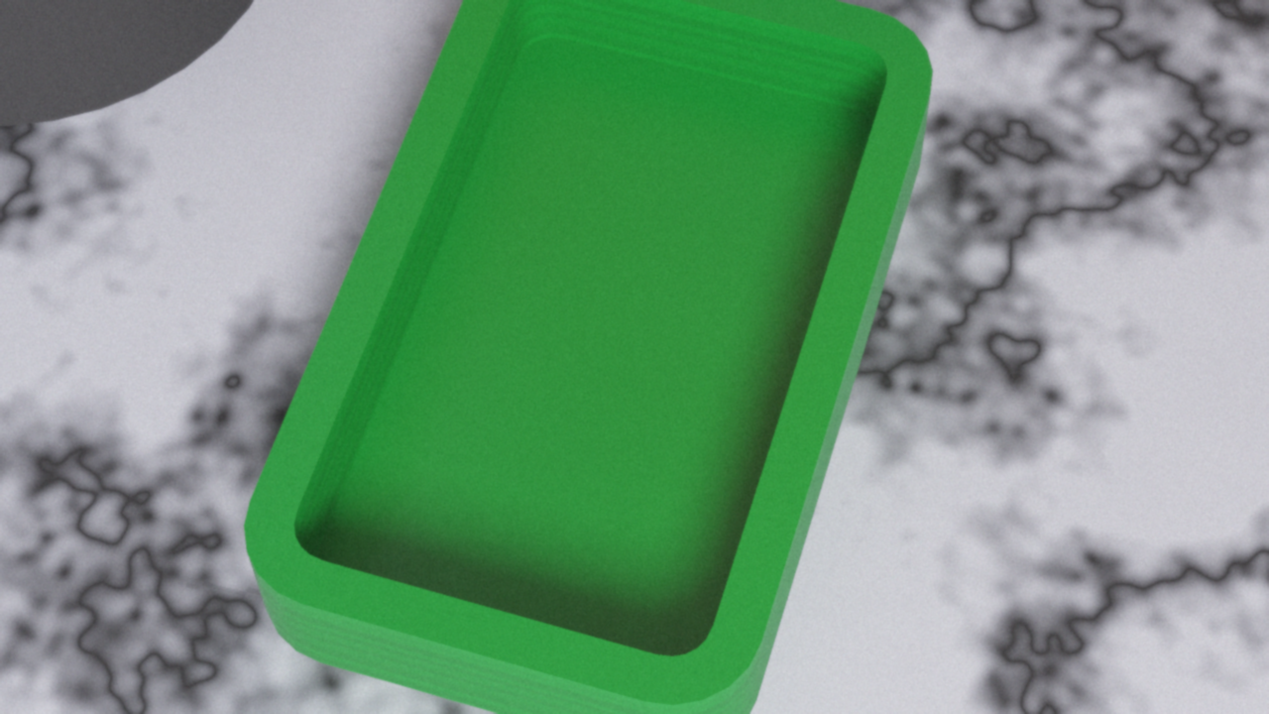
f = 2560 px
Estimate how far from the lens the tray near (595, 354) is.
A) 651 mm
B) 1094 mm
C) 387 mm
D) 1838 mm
C)
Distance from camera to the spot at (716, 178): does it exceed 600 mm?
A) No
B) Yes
A)
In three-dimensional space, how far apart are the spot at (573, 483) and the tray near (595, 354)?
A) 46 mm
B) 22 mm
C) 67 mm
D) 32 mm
B)
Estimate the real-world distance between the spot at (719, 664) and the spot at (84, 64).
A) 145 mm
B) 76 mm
A)
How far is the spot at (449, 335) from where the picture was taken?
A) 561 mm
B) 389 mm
B)
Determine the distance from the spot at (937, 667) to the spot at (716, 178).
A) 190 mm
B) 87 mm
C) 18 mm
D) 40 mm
B)
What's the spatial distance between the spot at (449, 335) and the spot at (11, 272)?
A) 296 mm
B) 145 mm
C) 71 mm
C)
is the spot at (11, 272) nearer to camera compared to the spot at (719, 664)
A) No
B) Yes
A)
